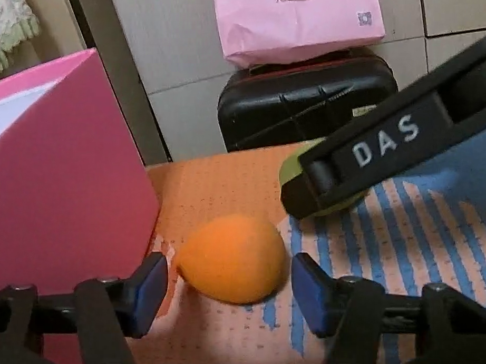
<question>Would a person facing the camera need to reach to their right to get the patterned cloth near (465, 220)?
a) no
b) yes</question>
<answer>a</answer>
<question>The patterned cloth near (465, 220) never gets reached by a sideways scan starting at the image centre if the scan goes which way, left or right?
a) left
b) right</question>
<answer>a</answer>
